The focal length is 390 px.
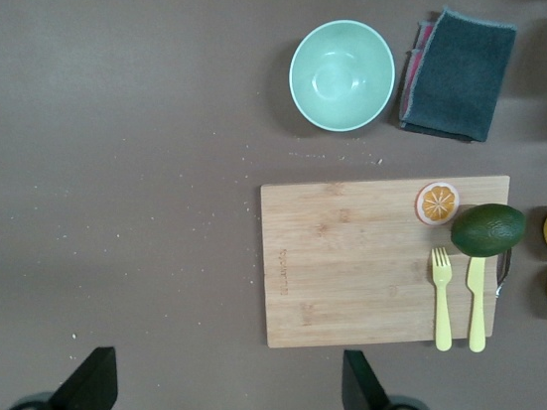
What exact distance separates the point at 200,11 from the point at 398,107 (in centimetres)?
27.7

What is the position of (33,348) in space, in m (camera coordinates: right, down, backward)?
(-0.362, 0.217, -0.552)

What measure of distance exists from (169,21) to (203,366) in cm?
48.2

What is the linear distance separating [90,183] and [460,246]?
49.1 centimetres

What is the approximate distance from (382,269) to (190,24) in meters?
0.405

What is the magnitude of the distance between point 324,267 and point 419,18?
0.338 meters

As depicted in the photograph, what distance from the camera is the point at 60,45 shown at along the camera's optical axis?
47.4 centimetres

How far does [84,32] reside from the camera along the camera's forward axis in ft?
1.550

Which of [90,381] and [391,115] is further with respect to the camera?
[391,115]

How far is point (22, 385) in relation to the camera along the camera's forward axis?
0.564 m

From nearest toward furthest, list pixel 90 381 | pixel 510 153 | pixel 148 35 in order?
1. pixel 90 381
2. pixel 148 35
3. pixel 510 153

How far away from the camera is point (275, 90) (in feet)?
1.627

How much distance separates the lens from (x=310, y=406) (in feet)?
1.935

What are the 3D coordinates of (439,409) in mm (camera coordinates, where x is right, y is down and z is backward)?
(261, 322, -598)

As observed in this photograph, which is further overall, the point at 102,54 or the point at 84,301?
the point at 84,301

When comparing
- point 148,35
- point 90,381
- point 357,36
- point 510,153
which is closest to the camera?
point 90,381

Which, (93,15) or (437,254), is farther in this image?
(437,254)

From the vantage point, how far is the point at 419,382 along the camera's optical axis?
587 mm

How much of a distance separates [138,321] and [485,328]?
505 mm

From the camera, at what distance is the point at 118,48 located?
18.80 inches

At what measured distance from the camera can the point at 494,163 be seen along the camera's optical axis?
1.723 ft

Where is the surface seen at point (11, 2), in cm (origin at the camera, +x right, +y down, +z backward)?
(-32.1, -24.8, -46.3)

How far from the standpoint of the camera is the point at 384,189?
0.510 metres
